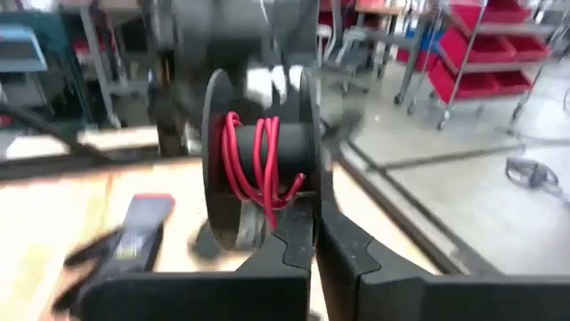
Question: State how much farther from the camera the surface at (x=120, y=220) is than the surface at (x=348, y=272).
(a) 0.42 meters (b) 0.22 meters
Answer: a

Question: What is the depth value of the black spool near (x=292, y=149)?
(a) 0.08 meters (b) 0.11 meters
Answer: b

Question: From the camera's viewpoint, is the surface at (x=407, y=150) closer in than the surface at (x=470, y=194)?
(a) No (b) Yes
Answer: a

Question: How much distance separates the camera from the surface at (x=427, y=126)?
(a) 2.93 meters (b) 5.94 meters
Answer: a

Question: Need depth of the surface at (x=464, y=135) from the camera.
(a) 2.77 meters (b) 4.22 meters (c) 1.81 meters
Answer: a

